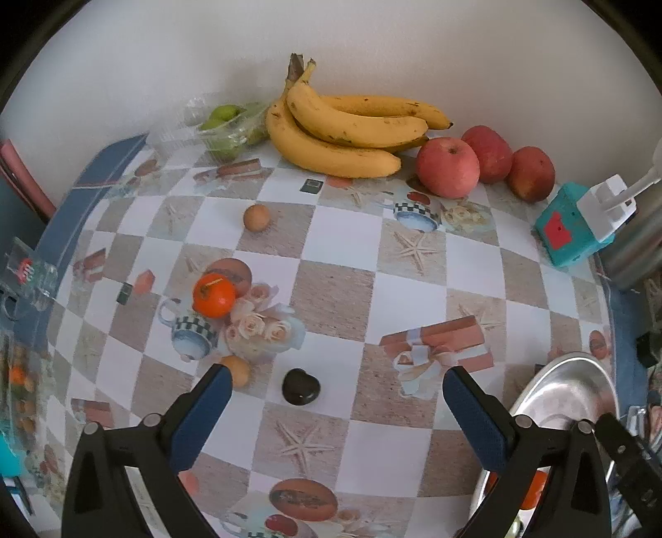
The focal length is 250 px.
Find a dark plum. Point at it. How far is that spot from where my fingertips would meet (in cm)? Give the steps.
Where the fingertips would meet: at (335, 357), depth: about 13.1 cm
Dark plum: at (301, 385), depth: about 16.8 cm
Ahead = object depth - fingertip depth = 16.8 - 13.1 = 3.7 cm
Right of the fingertips: about -2.4 cm
Down from the fingertips: about 3.1 cm
Distance = sqrt(ahead^2 + right^2 + down^2) = sqrt(3.7^2 + (-2.4)^2 + 3.1^2) = 5.4 cm
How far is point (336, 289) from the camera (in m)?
0.21
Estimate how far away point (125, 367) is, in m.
0.18
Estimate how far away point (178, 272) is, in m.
0.22
